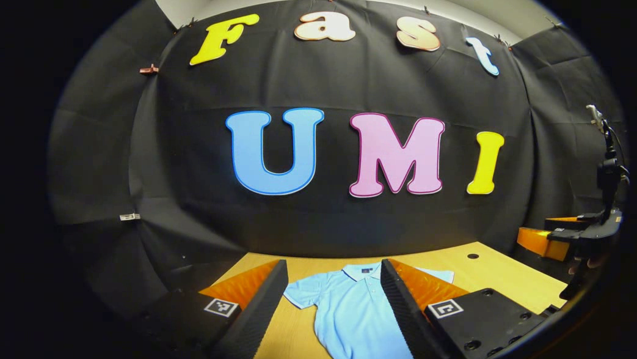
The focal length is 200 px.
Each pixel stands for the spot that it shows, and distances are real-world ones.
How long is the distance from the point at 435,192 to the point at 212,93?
951 mm

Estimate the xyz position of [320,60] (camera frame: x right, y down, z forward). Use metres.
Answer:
(-0.004, -0.492, 0.591)

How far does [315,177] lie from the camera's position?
2.097ft

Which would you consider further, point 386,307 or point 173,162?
point 173,162

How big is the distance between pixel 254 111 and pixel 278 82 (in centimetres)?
14.5

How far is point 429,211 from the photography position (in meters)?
0.64

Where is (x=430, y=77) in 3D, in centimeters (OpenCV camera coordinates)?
(42.9, -44.9, 57.0)

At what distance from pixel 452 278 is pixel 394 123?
64.3 centimetres

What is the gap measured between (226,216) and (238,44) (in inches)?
32.10

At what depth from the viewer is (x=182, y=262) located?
0.61 meters

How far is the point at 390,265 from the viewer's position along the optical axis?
0.13 m

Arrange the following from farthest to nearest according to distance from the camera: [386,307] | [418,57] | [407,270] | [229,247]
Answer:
[229,247] → [418,57] → [386,307] → [407,270]

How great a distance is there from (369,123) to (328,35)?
0.47m

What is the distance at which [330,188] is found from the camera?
64.5cm

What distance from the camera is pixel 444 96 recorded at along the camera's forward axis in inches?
22.65

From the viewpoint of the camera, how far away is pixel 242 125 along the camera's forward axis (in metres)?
0.61

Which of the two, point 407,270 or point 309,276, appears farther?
point 309,276

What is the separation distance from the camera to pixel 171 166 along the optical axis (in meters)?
0.63

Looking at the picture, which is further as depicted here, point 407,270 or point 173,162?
point 173,162

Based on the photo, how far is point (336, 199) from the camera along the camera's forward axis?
652mm

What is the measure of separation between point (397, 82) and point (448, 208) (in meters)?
0.58

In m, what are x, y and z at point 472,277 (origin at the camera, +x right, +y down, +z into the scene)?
(0.506, 0.391, 0.424)

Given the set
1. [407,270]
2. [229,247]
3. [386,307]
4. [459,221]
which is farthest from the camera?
[229,247]
